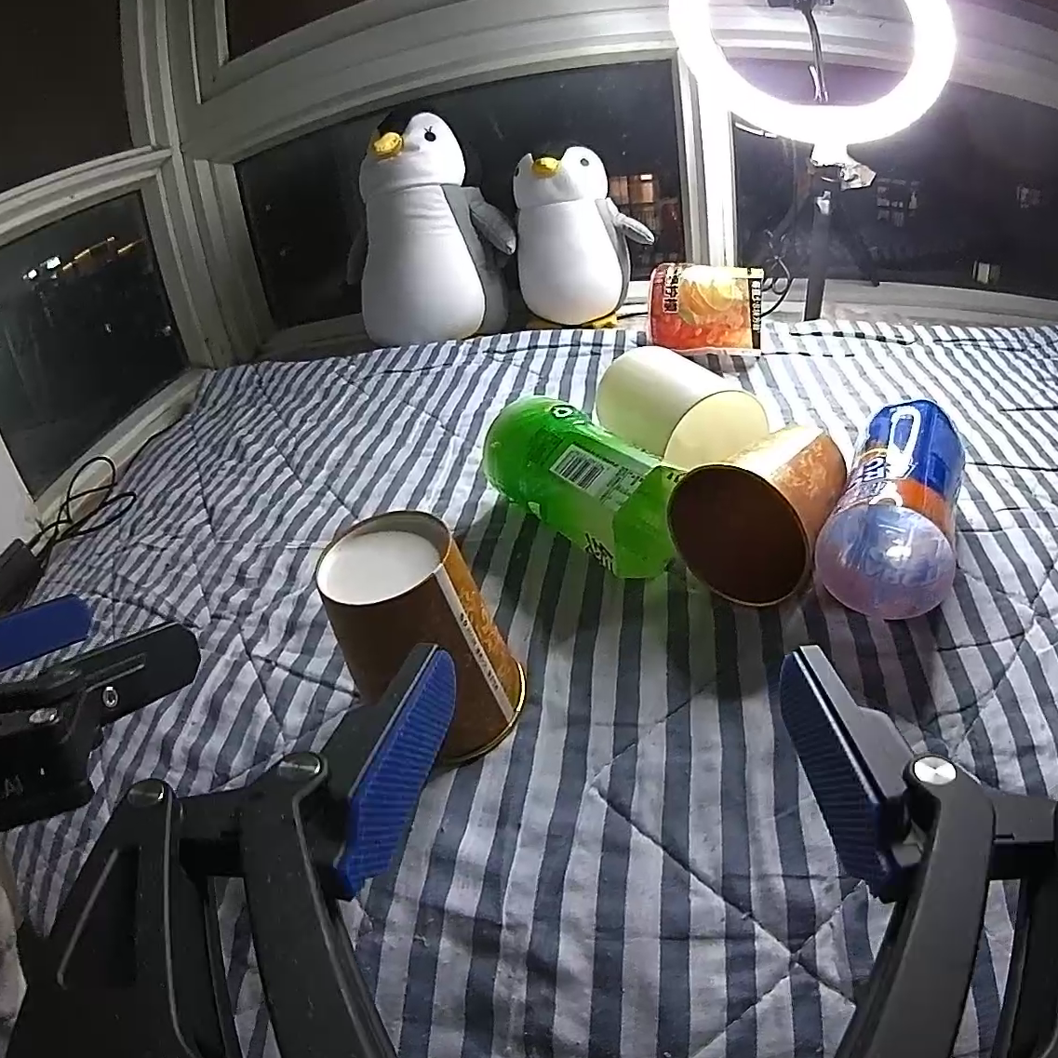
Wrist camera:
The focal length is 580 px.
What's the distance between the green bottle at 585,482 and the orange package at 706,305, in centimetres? 26.1
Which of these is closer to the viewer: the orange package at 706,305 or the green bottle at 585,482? green bottle
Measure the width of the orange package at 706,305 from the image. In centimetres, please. 9.7
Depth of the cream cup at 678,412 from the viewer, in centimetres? 30.0
